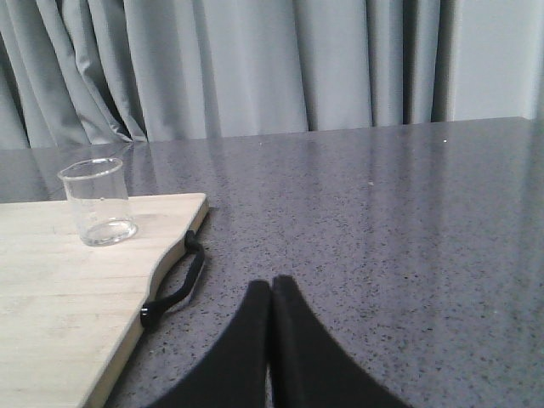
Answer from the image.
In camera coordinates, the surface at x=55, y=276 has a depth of 29.9 cm.
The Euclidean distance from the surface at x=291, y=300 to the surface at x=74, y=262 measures 27.1 cm.
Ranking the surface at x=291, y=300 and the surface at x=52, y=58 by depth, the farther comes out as the surface at x=52, y=58.
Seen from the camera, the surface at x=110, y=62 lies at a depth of 70.3 cm.
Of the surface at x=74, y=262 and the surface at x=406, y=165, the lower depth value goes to the surface at x=74, y=262.
